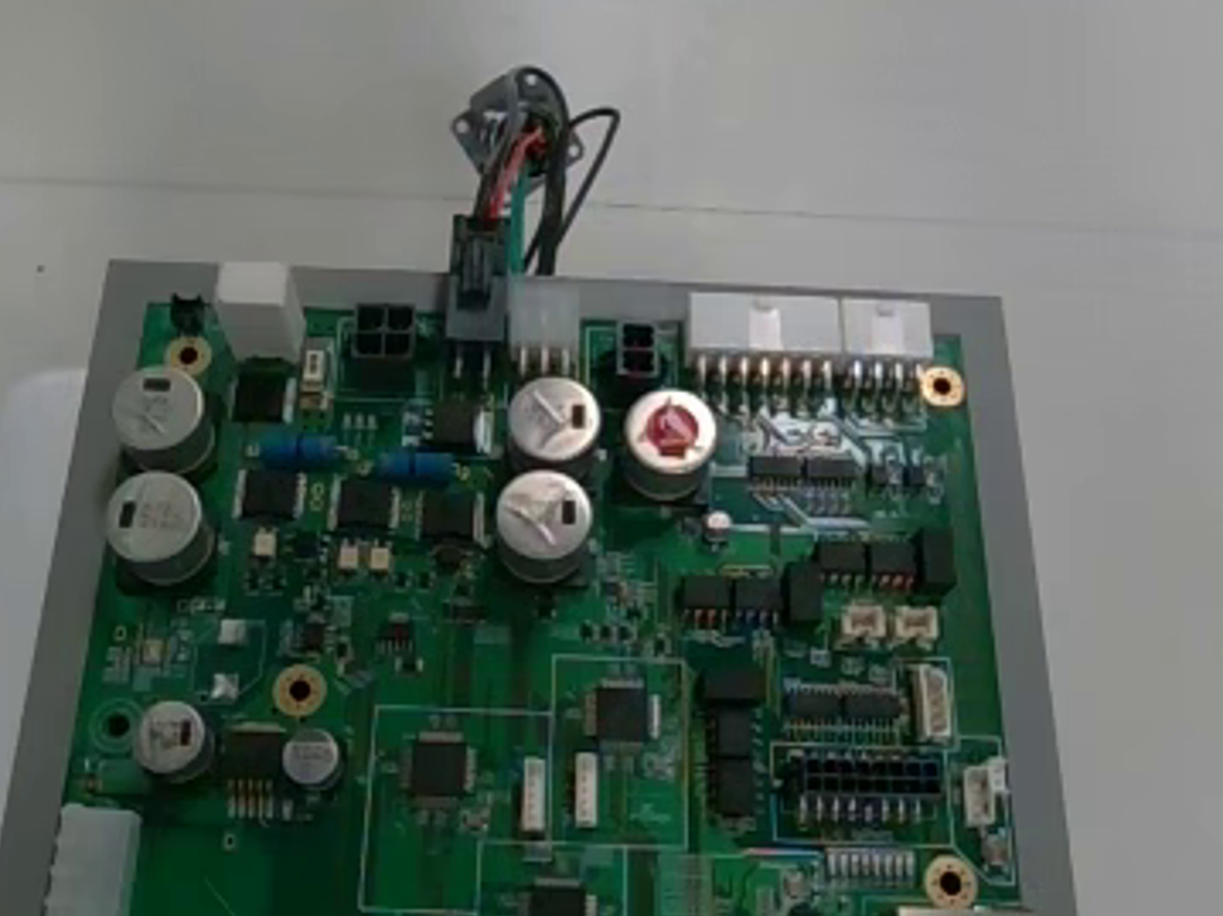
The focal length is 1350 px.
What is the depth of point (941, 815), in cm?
24.2
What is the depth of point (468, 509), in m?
0.263
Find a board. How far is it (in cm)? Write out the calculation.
Location: (781, 744)
Edge pixels: (85, 664), (1000, 707)
Size in the image = sqrt((1000 - 85)^2 + (707 - 664)^2) = 916 px
Real size ≈ 17.2 cm
Depth = focal length * real size / size in the image = 1350 * 17.2 / 916 = 25.3 cm
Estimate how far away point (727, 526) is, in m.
0.263
